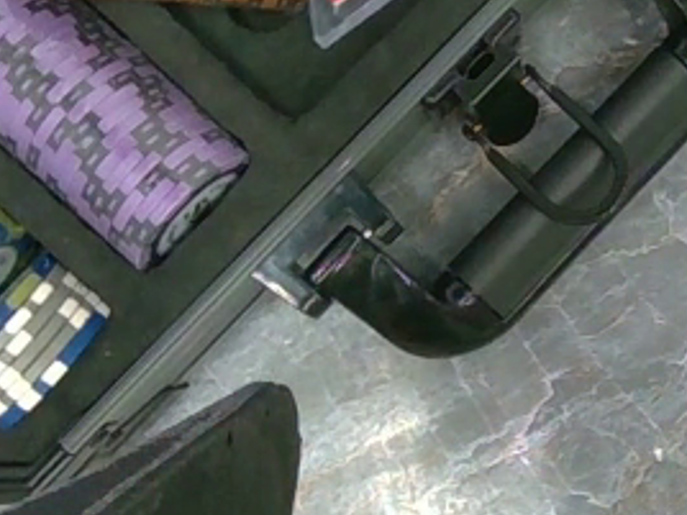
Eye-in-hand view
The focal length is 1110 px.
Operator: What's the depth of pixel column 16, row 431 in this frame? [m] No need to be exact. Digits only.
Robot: 0.29
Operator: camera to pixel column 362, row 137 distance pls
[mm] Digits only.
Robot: 289
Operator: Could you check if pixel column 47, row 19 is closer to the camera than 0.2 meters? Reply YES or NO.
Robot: NO
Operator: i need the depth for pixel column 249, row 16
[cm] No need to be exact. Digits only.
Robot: 30
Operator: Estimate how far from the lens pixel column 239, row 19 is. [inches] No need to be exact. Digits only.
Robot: 12
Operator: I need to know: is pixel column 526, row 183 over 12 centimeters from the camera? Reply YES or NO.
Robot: YES
